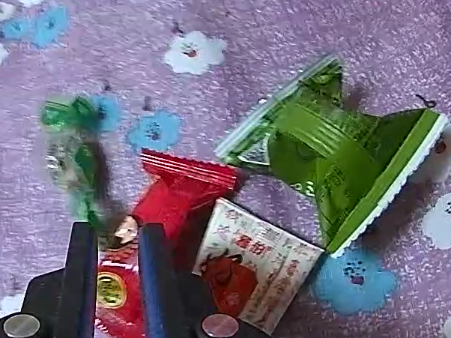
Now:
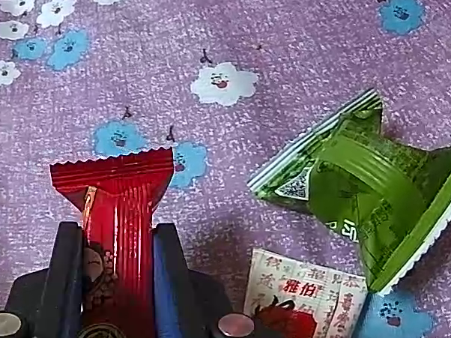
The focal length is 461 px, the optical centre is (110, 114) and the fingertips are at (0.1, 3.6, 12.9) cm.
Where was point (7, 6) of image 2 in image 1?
out of view
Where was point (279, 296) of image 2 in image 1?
[230, 248]
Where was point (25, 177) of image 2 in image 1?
[17, 153]
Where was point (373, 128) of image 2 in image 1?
[332, 93]
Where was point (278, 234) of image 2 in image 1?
[245, 197]
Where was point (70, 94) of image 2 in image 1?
[54, 70]
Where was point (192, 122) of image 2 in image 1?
[165, 92]
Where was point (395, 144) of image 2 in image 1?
[348, 111]
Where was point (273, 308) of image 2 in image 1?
[222, 259]
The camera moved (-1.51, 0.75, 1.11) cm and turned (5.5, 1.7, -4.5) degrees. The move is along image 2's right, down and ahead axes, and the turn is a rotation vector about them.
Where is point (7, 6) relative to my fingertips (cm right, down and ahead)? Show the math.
In image 1: out of view, so can't triangulate
Estimated depth ≈ 29.0 cm
Right of the camera ≈ -6.7 cm
Down from the camera ≈ -7.1 cm
From the fingertips = (right, down, depth) − fingertips = (-6.7, -7.1, 29.0) − (0.1, 3.6, 12.9) = (-6.8, -10.7, 16.1) cm
Between the fingers? no
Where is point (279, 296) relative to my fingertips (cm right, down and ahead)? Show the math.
In image 1: (230, 248)
Lens distortion: too large to triangulate
Estimated depth ≈ 12.2 cm
Right of the camera ≈ 5.0 cm
Down from the camera ≈ 5.4 cm
From the fingertips = (right, down, depth) − fingertips = (5.0, 5.4, 12.2) − (0.1, 3.6, 12.9) = (4.9, 1.8, -0.7) cm
Between the fingers? maybe
